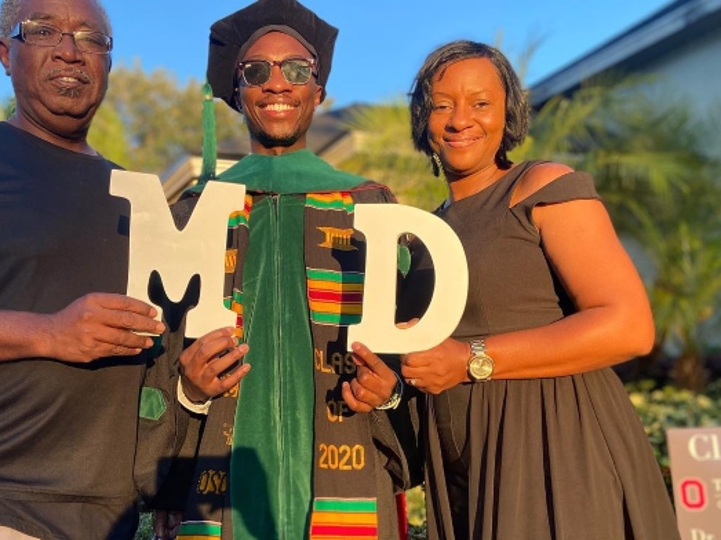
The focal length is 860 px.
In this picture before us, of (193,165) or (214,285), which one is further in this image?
(193,165)

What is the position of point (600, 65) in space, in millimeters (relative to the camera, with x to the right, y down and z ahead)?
(3782, -3229, 13622)

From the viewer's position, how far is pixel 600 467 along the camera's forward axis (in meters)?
2.17

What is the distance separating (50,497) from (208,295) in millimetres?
671

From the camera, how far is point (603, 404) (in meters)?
2.26

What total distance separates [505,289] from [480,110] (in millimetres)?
564

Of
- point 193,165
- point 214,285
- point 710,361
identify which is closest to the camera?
point 214,285

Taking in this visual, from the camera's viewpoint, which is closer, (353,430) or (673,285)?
(353,430)

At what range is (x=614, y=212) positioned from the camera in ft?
30.8

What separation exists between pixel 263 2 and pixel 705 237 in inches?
286

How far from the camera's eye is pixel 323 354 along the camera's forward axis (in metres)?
2.53

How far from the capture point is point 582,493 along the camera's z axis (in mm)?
2149

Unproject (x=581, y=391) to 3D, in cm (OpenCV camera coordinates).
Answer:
(58, 32, 226)

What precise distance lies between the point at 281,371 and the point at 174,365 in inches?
13.3

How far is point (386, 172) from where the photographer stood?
8591mm

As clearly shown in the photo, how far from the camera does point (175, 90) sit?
29.4 metres

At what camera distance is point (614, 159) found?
345 inches

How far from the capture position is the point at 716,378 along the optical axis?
1046 centimetres

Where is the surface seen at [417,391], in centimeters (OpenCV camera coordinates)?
(17, 37, 260)

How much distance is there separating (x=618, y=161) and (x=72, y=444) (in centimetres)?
752

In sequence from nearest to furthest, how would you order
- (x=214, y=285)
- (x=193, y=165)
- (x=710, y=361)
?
(x=214, y=285) < (x=193, y=165) < (x=710, y=361)

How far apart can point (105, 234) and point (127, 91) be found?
27.9m
